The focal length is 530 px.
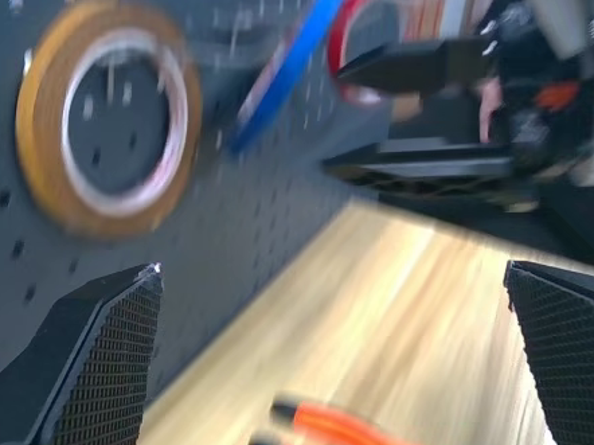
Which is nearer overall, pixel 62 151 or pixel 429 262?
pixel 62 151

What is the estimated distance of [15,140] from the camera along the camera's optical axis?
0.579ft

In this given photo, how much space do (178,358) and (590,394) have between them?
0.300 m

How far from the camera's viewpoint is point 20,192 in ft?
0.606

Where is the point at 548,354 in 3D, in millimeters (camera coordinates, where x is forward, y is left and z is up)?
(90, -43, -23)

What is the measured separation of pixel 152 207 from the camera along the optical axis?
0.794 feet

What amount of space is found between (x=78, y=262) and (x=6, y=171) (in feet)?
0.179

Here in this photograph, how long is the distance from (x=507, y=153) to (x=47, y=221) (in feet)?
0.620

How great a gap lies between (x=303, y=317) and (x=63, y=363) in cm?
34.3

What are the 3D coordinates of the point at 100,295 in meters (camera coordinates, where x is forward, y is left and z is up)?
(0.081, 0.030, -0.011)

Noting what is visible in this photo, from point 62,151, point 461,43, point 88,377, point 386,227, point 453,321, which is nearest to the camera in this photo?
point 88,377

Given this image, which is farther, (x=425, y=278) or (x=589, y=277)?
(x=425, y=278)

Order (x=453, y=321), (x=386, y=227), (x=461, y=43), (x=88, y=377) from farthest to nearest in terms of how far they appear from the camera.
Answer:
(x=386, y=227) > (x=453, y=321) > (x=461, y=43) > (x=88, y=377)

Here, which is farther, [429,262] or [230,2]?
[429,262]

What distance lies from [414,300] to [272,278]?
11.7cm

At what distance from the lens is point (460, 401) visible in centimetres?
34.9

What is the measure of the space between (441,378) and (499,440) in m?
0.054

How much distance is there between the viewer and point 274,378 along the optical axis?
35.1cm

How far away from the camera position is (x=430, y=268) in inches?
18.37

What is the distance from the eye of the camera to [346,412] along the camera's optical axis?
33.2cm

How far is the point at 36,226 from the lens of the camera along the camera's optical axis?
195 millimetres

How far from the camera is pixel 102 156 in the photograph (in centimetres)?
21.2

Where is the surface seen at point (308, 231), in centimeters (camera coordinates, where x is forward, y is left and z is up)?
(49.0, -1.0, -0.9)
